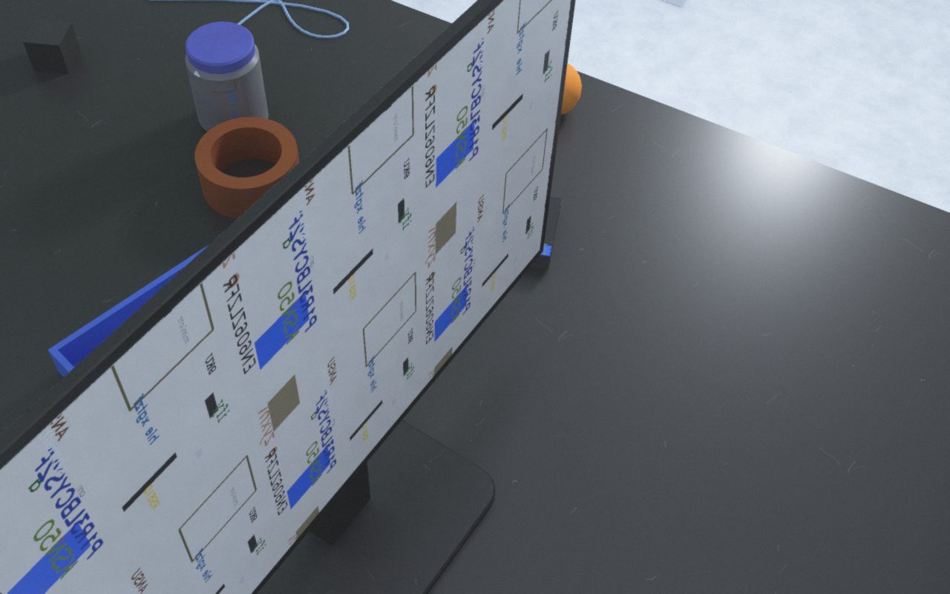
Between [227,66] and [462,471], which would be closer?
[462,471]

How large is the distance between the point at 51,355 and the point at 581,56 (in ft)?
6.08

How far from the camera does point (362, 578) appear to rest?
3.013 ft

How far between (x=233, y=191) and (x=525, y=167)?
394mm

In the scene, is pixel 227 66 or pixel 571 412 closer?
pixel 571 412

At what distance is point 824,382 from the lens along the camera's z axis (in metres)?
1.07

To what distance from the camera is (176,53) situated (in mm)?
1331

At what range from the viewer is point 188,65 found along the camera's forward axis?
3.856 ft

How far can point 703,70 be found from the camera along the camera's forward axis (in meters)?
2.61

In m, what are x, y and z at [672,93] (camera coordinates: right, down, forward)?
(0.464, -0.479, 2.559)

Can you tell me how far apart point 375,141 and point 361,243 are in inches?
2.97

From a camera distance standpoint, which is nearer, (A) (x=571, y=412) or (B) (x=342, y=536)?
(B) (x=342, y=536)

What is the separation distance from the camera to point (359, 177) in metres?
0.64

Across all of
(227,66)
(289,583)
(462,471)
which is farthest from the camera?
(227,66)

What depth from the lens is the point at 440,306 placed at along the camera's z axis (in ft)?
2.81

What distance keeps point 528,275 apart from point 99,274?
442mm

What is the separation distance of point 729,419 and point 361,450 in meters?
0.38

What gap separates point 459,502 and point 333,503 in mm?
127

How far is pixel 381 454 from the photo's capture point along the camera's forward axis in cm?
99.1

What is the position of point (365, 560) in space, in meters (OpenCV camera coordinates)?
(-0.093, 0.225, 0.928)

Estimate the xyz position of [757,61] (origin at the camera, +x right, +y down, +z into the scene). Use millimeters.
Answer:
(685, -570, 2639)

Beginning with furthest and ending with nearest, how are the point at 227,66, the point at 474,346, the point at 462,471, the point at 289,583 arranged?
the point at 227,66, the point at 474,346, the point at 462,471, the point at 289,583

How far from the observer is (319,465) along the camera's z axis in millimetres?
796
